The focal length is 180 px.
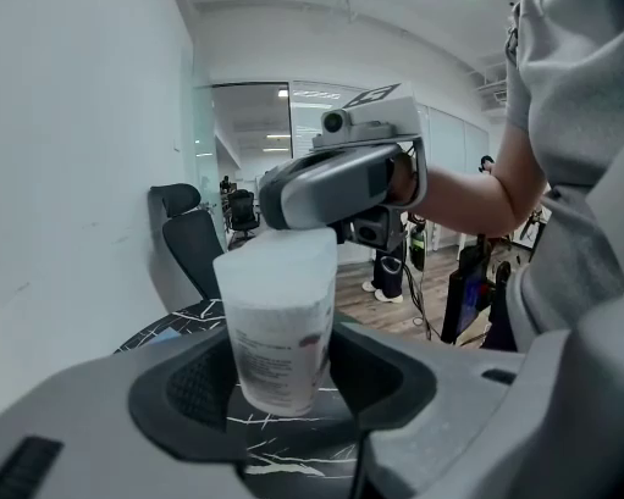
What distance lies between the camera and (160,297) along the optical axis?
26.39 inches

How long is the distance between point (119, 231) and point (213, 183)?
4.719 ft

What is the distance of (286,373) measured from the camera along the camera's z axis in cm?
6.9

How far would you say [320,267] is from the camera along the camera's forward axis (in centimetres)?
7.4

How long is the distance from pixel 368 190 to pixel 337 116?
0.285 ft

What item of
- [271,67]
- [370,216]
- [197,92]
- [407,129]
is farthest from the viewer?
[271,67]

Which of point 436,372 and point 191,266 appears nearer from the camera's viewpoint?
point 436,372

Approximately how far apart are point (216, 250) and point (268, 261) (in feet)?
3.595

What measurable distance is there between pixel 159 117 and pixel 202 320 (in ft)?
3.378

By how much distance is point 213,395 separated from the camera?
0.062 meters

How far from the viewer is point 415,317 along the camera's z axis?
65.58 inches

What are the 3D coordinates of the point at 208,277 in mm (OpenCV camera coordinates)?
(-509, 146, 820)

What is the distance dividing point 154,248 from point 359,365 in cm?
93.6

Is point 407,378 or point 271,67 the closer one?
point 407,378

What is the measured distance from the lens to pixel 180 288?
89.7 centimetres

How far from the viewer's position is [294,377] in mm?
71

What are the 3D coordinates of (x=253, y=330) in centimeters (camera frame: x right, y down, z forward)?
(-2.1, 3.0, 6.3)

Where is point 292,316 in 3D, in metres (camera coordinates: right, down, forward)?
(-0.006, 0.023, 0.061)

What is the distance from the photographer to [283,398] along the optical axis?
7.5 centimetres

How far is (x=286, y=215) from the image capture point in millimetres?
83

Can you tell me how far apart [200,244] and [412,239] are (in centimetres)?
161.1

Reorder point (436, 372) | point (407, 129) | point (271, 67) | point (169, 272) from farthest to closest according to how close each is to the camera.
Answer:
point (271, 67), point (169, 272), point (407, 129), point (436, 372)

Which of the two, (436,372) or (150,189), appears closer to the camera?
(436,372)
